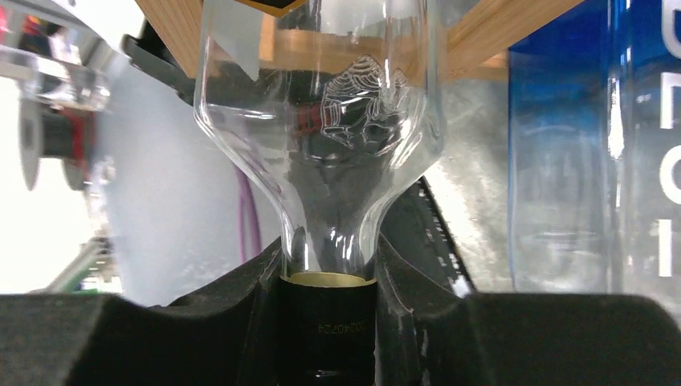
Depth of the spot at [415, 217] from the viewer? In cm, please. 26.5
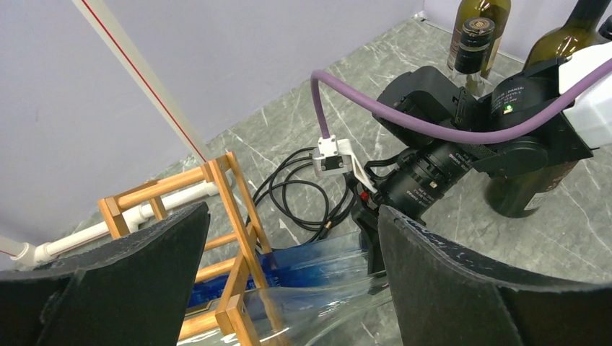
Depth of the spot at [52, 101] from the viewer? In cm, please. 48.9
